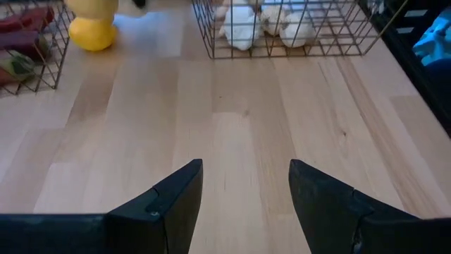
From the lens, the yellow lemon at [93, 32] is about 334 millimeters away.
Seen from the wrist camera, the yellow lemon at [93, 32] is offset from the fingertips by 209 millimeters to the left.
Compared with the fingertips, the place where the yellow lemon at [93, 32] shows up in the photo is higher.
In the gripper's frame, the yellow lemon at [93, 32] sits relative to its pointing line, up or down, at 75 millimeters up.
